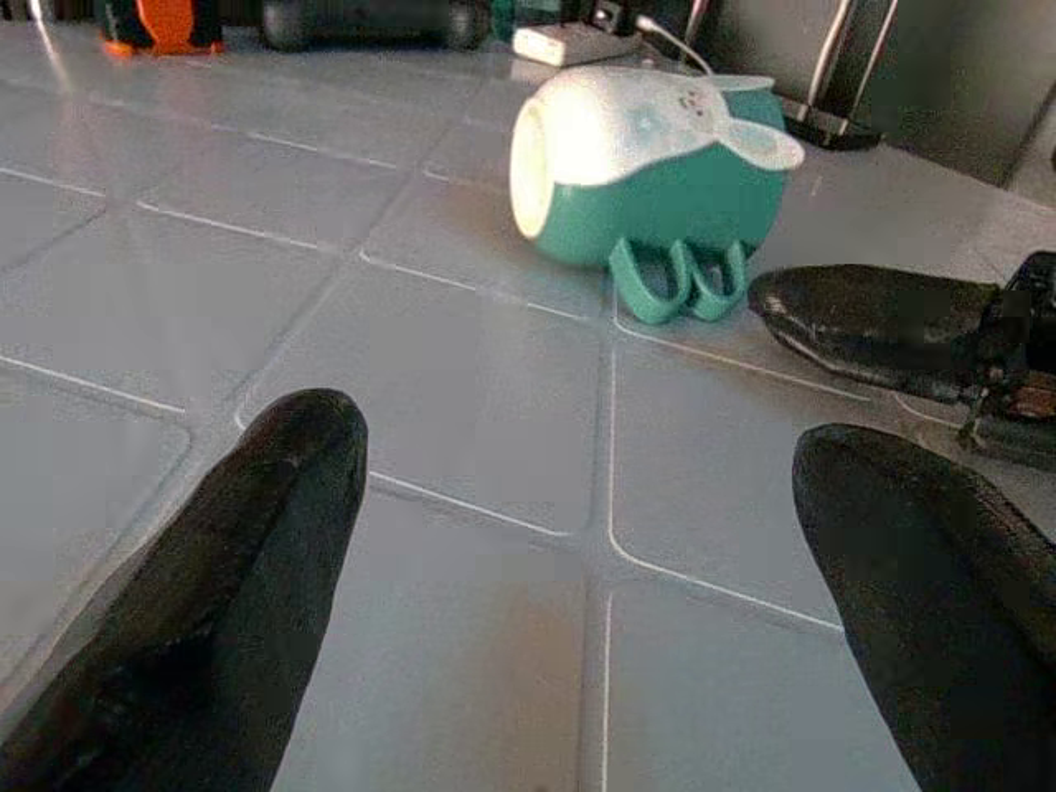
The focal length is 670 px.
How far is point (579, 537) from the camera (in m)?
0.17
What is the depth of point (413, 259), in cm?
27.6
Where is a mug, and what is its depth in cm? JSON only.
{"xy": [647, 160], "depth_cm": 24.2}
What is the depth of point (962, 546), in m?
0.07
